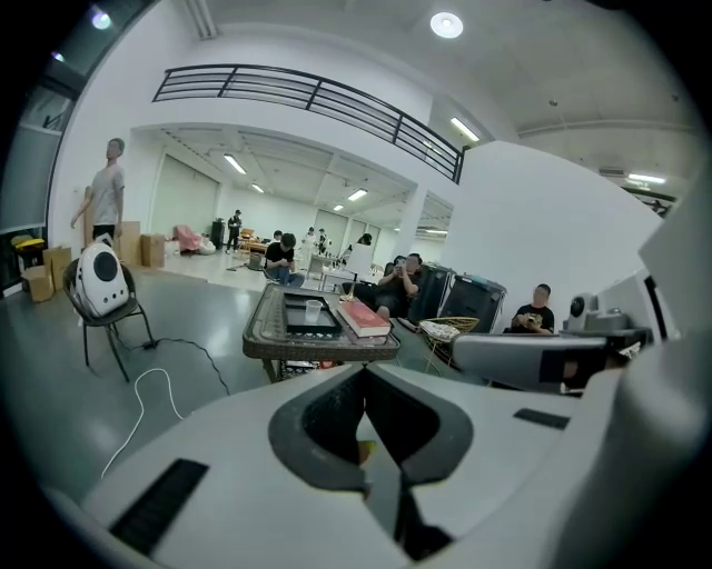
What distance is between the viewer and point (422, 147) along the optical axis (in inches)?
101.75

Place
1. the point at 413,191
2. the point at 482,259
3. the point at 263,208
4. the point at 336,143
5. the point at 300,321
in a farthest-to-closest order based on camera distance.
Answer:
the point at 263,208 > the point at 413,191 > the point at 482,259 > the point at 336,143 > the point at 300,321

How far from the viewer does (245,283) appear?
3.109 metres

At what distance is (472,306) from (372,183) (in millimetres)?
3512

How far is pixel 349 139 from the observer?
2.072m

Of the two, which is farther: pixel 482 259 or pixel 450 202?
pixel 450 202

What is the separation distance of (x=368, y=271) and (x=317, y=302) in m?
0.407

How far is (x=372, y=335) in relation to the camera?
2.397ft

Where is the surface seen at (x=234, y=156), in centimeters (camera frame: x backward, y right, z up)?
(-281.1, -288.1, 299.2)

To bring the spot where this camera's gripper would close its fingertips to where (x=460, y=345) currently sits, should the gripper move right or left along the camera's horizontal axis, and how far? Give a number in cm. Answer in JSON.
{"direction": "right", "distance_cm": 6.4}

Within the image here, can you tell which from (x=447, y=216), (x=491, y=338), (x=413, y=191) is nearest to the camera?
(x=491, y=338)

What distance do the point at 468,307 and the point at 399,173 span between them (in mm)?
2322

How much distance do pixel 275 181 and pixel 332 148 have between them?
11.967 ft

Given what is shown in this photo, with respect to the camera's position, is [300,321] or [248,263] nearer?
[300,321]

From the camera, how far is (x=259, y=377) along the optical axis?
1.016 m

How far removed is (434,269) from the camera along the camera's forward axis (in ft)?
7.627

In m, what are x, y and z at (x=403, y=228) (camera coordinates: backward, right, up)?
(-2.866, 0.810, 1.000)

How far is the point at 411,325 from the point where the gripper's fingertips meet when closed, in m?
2.618

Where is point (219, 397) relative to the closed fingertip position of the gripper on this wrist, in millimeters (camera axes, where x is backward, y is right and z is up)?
(-616, -841, -632)

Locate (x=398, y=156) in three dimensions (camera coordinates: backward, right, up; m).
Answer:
(-2.367, 0.682, 2.143)

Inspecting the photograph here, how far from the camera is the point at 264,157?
9.519 feet

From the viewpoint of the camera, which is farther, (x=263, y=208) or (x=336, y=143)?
(x=263, y=208)

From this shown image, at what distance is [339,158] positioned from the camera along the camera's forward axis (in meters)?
2.746

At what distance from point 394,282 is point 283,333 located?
157.1 cm

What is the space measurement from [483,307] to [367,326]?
5.200 feet

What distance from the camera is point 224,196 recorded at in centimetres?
454.3

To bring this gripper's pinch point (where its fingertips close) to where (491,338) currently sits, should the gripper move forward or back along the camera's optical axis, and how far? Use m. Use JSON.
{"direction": "back", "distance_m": 0.019}
